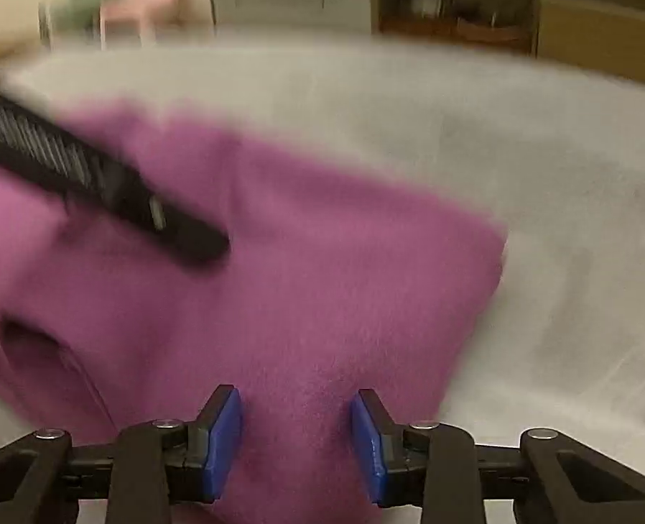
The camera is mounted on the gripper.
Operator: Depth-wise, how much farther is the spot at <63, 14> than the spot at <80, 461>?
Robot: 195.9 cm.
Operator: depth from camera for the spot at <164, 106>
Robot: 57.7 cm.
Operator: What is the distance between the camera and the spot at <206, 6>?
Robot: 212.3 cm.
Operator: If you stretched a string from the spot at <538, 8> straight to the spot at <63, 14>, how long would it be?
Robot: 196.7 cm.
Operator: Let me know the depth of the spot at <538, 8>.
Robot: 126.4 cm.
